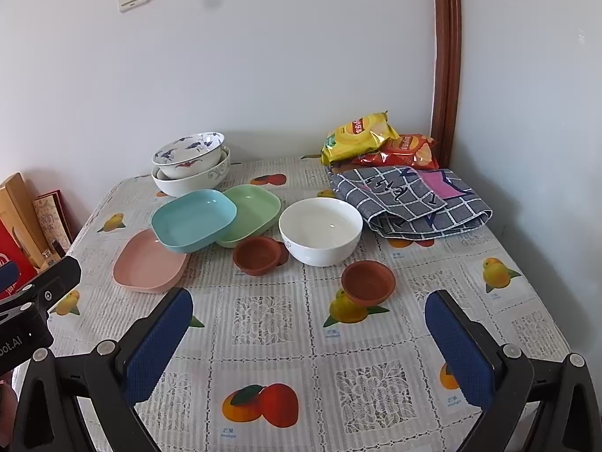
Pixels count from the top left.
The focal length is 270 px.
How much jaw opening does the plain white bowl at (320, 231) require in cm? Digits only. Answer: 11.7
What is the real-world size of the yellow chip bag at its longest in cm? Digits only. Answer: 16.6
the pink plate at (144, 267) or the yellow chip bag nearer to camera Answer: pink plate
Range to the green plate at (258, 207) in cm? Digits only. Answer: 51.5
